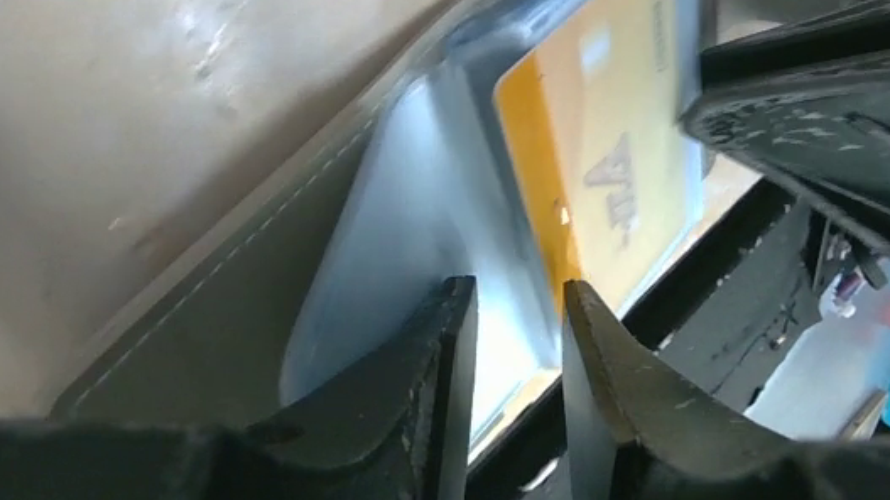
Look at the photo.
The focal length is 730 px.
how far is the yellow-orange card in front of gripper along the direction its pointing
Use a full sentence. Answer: Looking down the gripper's axis, the fingertips are behind the yellow-orange card by 1.0 in.
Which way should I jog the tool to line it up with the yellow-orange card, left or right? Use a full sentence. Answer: Horizontally, the yellow-orange card is offset from the gripper to the right.
